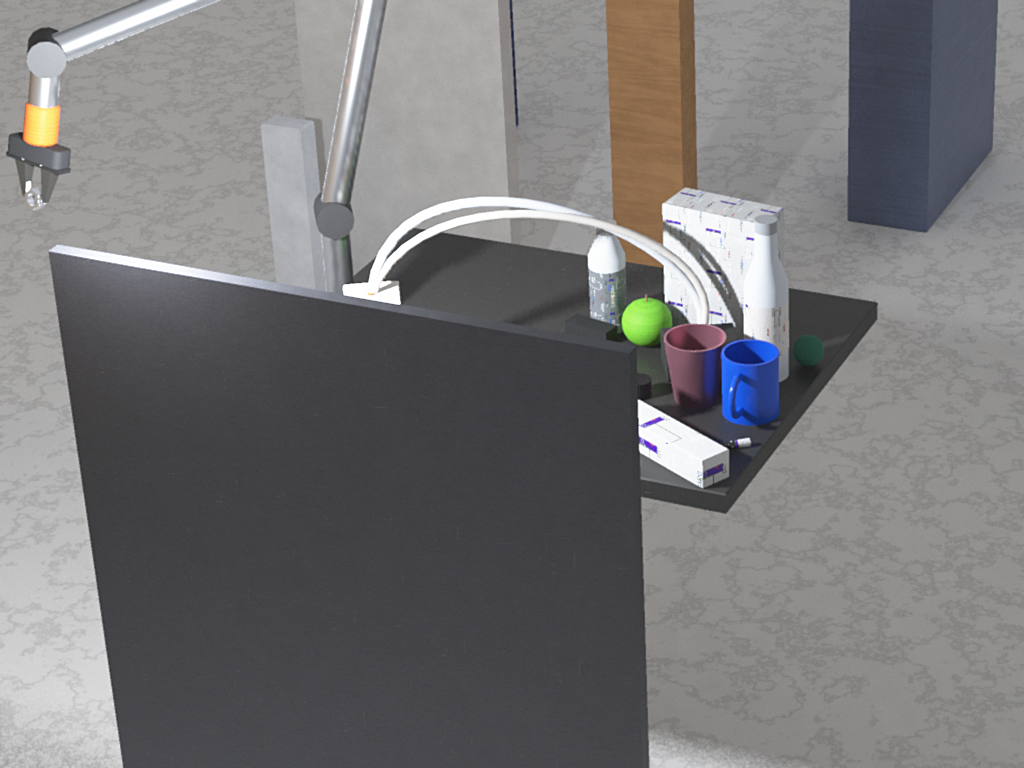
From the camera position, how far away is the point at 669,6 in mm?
5249

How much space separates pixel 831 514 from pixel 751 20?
2.538m

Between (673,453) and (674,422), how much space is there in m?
0.059

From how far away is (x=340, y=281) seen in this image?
12.222 feet

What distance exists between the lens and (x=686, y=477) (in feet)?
11.144

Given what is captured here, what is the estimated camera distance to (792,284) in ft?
18.528

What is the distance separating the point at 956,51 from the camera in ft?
19.049

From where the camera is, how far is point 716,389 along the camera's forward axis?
356.2 cm

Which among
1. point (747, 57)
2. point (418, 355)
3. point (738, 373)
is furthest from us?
point (747, 57)

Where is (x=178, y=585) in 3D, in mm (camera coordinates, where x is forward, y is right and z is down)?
(3431, -428, 259)

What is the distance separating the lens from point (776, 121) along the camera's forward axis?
6.436 metres

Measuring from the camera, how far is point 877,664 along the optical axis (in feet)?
14.390

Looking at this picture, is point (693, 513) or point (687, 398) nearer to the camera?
point (687, 398)

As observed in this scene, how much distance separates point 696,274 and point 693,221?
0.080 meters

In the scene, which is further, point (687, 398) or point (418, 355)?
point (687, 398)

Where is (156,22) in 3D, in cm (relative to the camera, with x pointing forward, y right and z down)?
(353.4, -47.0, -47.8)

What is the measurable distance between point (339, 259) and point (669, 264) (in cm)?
46.1

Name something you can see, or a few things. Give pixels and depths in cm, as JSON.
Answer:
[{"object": "bottle", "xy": [607, 278], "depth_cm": 372.5}]
